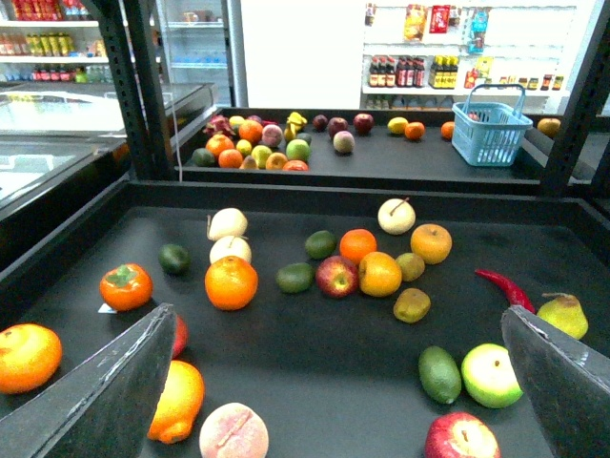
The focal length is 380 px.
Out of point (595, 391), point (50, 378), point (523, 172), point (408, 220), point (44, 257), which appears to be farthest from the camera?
point (523, 172)

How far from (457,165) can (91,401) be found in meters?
1.470

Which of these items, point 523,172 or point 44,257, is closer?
point 44,257

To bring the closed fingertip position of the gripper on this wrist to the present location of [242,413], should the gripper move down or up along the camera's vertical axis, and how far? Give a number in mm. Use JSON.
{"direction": "down", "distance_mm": 200}

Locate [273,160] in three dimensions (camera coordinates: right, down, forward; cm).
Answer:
(-11.2, -25.3, 132.2)

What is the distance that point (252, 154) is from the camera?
139.3 centimetres

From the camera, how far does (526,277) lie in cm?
78.8

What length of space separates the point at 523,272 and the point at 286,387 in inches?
22.20

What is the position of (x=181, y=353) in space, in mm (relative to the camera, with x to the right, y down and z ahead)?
(-204, 198, 624)

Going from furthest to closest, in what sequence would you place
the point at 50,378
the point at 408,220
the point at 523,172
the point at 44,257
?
the point at 523,172 → the point at 408,220 → the point at 44,257 → the point at 50,378

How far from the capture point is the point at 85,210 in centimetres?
89.6

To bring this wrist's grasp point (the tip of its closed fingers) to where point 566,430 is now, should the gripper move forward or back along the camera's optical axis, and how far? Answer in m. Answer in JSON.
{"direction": "back", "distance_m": 0.022}

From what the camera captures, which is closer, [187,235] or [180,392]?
[180,392]

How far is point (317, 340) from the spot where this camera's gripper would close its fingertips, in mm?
572

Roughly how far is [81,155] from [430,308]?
100.4cm

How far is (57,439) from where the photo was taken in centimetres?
5.9

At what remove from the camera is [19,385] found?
530 mm

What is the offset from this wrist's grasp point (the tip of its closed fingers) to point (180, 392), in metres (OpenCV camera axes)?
(-0.169, 0.184, 0.389)

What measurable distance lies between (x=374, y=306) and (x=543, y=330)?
64.2cm

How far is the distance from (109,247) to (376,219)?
663 mm

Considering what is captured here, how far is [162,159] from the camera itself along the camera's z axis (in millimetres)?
1037

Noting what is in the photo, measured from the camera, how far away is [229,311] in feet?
2.325

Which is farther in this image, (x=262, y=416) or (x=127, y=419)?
(x=262, y=416)

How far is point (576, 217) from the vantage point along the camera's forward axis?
0.933m

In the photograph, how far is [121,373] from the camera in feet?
0.246

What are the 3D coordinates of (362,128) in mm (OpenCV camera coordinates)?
(260, -475, 1714)

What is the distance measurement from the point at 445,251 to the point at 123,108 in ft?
2.744
